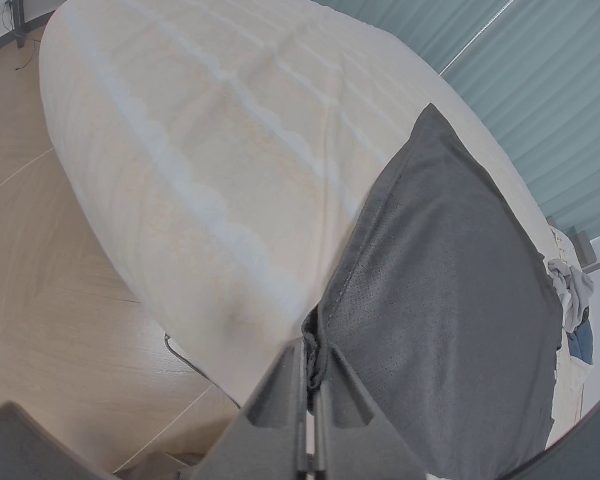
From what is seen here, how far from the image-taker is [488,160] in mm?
410

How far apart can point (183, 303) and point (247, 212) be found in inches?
2.15

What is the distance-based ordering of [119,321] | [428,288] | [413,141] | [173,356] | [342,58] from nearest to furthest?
[428,288], [413,141], [342,58], [119,321], [173,356]

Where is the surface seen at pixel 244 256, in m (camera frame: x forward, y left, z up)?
(0.101, 0.026, -0.008)

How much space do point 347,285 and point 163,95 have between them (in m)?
0.163

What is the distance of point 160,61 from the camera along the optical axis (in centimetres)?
11.7

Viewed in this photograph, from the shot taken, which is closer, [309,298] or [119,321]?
[309,298]

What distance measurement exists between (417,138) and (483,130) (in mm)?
752

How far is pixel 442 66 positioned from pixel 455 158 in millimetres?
1463

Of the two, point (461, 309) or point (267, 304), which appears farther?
point (461, 309)

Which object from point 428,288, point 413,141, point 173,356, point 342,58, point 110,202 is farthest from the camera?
point 173,356

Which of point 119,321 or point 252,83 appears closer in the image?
point 252,83

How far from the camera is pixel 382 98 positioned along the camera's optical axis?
23.6 cm

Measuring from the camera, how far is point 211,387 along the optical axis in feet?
1.175

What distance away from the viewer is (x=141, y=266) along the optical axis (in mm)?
93

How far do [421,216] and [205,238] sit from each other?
0.156m

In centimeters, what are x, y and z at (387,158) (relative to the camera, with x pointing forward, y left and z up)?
(17.6, -7.7, 7.2)

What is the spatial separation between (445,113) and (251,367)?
0.553m

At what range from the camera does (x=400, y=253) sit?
13.4 centimetres

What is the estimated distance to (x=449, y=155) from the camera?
0.229m

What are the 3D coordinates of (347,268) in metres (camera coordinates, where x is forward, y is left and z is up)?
(0.115, -0.025, -0.016)

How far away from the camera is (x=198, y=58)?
131 mm

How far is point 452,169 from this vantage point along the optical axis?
21.8 centimetres
